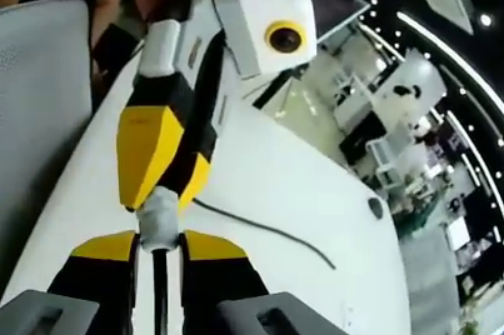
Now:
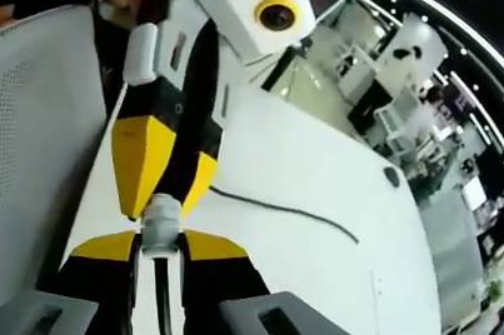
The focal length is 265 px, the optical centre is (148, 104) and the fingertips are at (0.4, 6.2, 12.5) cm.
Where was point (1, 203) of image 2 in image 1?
out of view
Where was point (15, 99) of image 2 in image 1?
[4, 79]
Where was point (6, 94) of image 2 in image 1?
out of view
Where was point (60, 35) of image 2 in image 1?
[56, 25]
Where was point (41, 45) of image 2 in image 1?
[36, 32]
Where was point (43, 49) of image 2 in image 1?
[38, 36]
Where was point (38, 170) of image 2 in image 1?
[15, 155]
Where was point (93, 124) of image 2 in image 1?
[76, 118]
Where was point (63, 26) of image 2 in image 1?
[60, 17]
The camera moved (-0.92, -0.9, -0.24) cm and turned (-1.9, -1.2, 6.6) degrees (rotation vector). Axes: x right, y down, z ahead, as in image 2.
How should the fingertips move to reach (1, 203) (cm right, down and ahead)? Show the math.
In image 1: out of view, so can't triangulate
Depth by eye: about 19.7 cm
Right of the camera: about -13.0 cm
Down from the camera: about 8.8 cm
From the fingertips = (right, down, depth) - fingertips = (-13.0, 8.8, 19.7) - (0.4, 6.2, 12.5) = (-13.4, 2.6, 7.2) cm
Is that point where the fingertips would close? no
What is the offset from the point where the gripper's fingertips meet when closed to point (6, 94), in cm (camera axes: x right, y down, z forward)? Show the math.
In image 1: out of view, so can't triangulate
Depth by eye: about 20.5 cm
Right of the camera: about -12.2 cm
Down from the camera: about -0.8 cm
From the fingertips = (right, down, depth) - fingertips = (-12.2, -0.8, 20.5) - (0.4, 6.2, 12.5) = (-12.6, -7.0, 8.0) cm
Is that point where the fingertips would close? no
